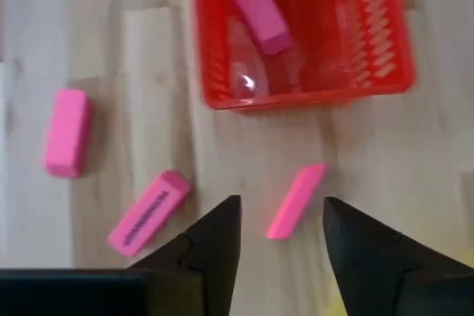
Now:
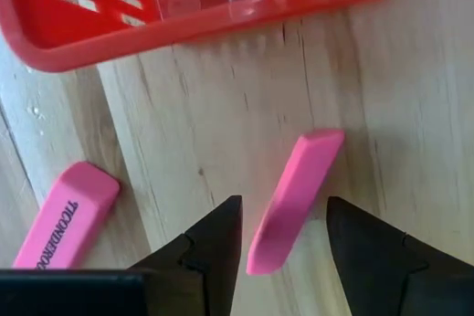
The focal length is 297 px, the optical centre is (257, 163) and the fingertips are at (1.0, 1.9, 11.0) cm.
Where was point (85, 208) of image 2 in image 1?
[172, 196]
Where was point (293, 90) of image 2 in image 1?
[299, 143]
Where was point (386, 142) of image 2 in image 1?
[347, 174]
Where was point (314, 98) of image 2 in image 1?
[310, 147]
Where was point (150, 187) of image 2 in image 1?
[208, 190]
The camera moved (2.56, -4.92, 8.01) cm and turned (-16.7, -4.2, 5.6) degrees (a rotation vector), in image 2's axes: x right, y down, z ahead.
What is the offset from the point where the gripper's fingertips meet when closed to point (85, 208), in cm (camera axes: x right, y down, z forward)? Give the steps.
Same point in image 1: (172, 196)
Lens distortion: small
Corrected for the turn = (172, 196) rotated by (16.7, 4.2, -5.6) degrees = (194, 116)
Disparity in x = 194 - 85 = 109 px
Pixels from centre = 194 - 257 = -63 px
Depth = (focal length * move right - pixels from centre * move ahead) / disparity = (297 * 2.56 - (-63) * 8.01) / 109 = (760.32 - (-504.63)) / 109 = 1264.95 / 109 = 11.6 cm
Right of the camera = (x - centre x) * depth / focal length = (85 - 257) * 11.6 / 297 = -6.7 cm
Down from the camera = (y - centre y) * depth / focal length = (208 - 163) * 11.6 / 297 = 1.8 cm
Offset = (right, down, depth) - fingertips = (-6.7, 1.8, 11.6) - (1.0, 1.9, 11.0) = (-7.7, -0.1, 0.6) cm
If I closed now, would that point be between the fingertips? no
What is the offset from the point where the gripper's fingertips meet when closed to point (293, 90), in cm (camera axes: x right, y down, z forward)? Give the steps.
Same point in image 1: (299, 143)
Lens distortion: small
Corrected for the turn = (299, 143) rotated by (16.7, 4.2, -5.6) degrees = (318, 45)
Disparity in y = 45 - 90 = -45 px
Pixels from centre = 45 - 163 = -118 px
Depth = (focal length * move down - pixels from centre * move ahead) / disparity = (297 * (-4.92) - (-118) * 8.01) / (-45) = (-1461.24 - (-945.18)) / (-45) = -516.06 / (-45) = 11.5 cm
Right of the camera = (x - centre x) * depth / focal length = (293 - 257) * 11.5 / 297 = 1.4 cm
Down from the camera = (y - centre y) * depth / focal length = (90 - 163) * 11.5 / 297 = -2.8 cm
Offset = (right, down, depth) - fingertips = (1.4, -2.8, 11.5) - (1.0, 1.9, 11.0) = (0.4, -4.7, 0.5) cm
If I closed now, would that point be between the fingertips? no
